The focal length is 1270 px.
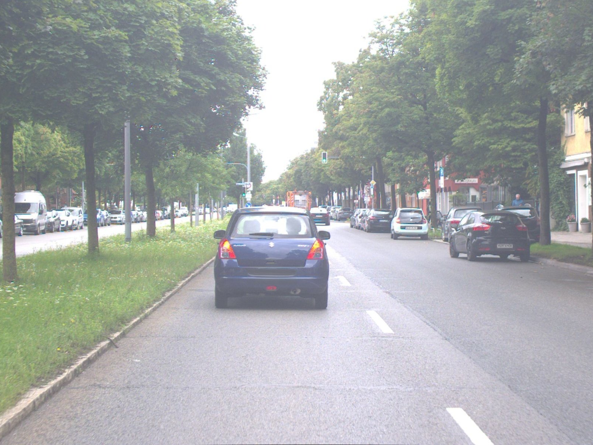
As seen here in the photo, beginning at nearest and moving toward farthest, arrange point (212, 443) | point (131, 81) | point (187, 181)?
1. point (212, 443)
2. point (131, 81)
3. point (187, 181)

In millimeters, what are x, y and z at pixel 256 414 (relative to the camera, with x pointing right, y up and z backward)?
(-296, -1404, -9390)

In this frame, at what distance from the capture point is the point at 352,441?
8198 millimetres

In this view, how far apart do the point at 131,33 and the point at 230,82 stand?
28.5ft

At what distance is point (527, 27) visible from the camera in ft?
101

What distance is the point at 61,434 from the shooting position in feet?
27.6

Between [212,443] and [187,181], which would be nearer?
[212,443]

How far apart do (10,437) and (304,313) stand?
32.5 ft

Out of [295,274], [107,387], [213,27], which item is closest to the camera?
[107,387]

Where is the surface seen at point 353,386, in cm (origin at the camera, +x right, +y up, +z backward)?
(48, -137, -1072)

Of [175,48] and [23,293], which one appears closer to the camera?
[23,293]

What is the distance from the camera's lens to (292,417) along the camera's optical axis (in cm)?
911

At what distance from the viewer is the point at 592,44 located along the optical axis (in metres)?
25.6

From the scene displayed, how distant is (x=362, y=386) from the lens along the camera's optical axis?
10.7 m

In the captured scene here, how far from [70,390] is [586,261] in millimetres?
23409

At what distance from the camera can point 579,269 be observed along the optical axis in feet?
98.4

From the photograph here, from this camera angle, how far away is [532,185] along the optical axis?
7584cm

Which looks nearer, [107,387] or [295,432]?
[295,432]

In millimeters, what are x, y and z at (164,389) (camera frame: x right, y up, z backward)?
(-1097, -1382, -10565)

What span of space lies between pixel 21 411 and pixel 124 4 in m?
11.6

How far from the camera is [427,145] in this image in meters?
67.3

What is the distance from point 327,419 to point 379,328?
257 inches

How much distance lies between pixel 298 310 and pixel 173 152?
2604cm
